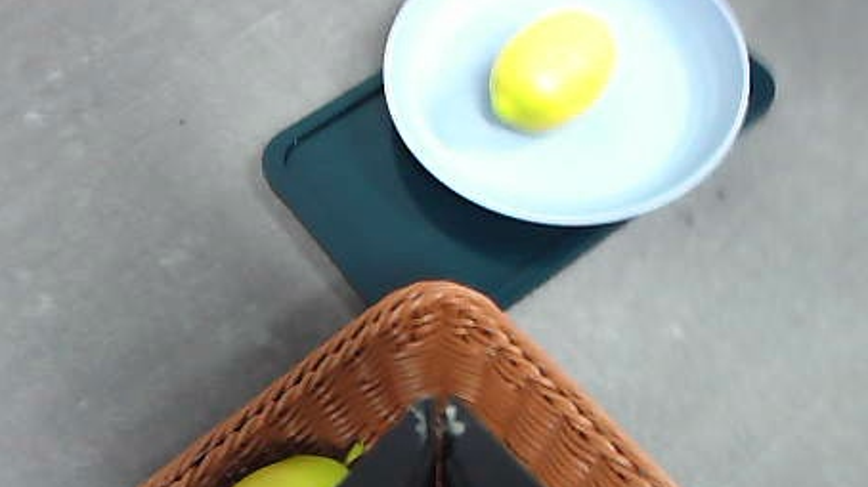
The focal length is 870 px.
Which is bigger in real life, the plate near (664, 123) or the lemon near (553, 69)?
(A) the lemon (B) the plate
(B)
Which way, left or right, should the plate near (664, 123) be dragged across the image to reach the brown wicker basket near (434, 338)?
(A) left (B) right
(A)
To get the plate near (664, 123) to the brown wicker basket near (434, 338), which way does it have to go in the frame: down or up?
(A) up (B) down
(B)
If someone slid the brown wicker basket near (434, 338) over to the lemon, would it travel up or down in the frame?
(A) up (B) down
(A)
